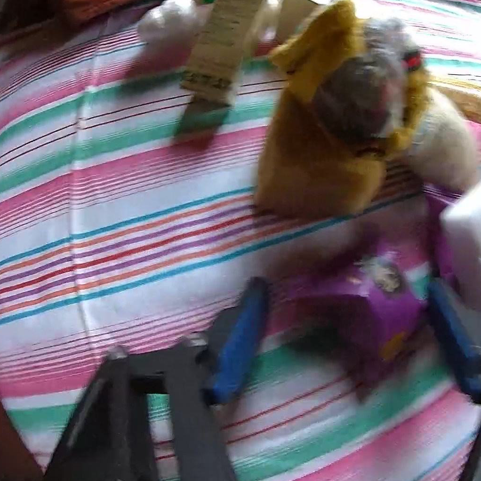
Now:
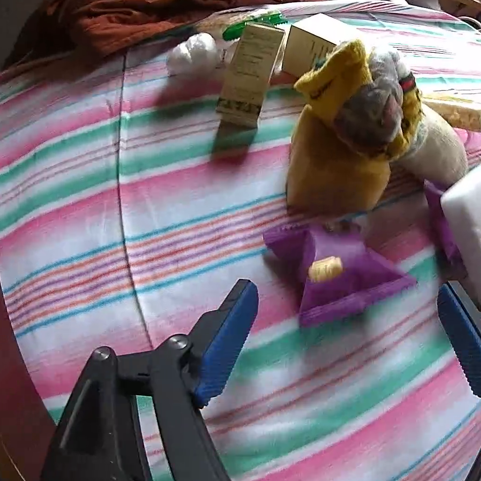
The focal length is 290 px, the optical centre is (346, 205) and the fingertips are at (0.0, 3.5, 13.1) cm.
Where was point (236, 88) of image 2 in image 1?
[203, 58]
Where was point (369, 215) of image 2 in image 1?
[356, 220]
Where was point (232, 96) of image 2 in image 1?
[199, 68]
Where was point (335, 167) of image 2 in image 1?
[311, 162]
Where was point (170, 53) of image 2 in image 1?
[144, 19]
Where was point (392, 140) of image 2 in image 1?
[386, 134]
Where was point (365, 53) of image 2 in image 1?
[355, 17]
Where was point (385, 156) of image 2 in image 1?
[376, 154]
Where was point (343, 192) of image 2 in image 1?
[320, 193]
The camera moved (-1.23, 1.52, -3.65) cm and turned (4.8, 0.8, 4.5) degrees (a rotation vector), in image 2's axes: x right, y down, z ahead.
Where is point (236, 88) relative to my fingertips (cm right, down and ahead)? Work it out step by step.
Same point in image 1: (203, 58)
Lens distortion: too large to triangulate
Depth ≈ 17.9 cm
Right of the camera ≈ -7.7 cm
Down from the camera ≈ -8.1 cm
From the fingertips = (right, down, depth) - fingertips = (-7.7, -8.1, 17.9) - (0.0, 3.5, 13.1) = (-7.7, -11.6, 4.8) cm
Between the fingers? no
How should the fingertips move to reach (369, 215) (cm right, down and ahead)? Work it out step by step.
Same point in image 1: (356, 220)
Lens distortion: small
Without the rotation = (356, 220) rotated by (-4.8, -0.8, -4.5) degrees = (354, 244)
Disparity in y = 244 - 215 = 29 px
Pixels from centre = 244 - 205 = 39 px
Depth = (focal length × move down - pixels from centre × move ahead) / disparity = (290 × 1.52 - 39 × (-3.65)) / 29 = (440.8 - (-142.35)) / 29 = 583.15 / 29 = 20.1 cm
Right of the camera = (x - centre x) × depth / focal length = (369 - 346) × 20.1 / 290 = 1.6 cm
Down from the camera = (y - centre y) × depth / focal length = (215 - 205) × 20.1 / 290 = 0.7 cm
From the fingertips = (right, down, depth) - fingertips = (1.6, 0.7, 20.1) - (0.0, 3.5, 13.1) = (1.6, -2.8, 7.0) cm
Between the fingers? no
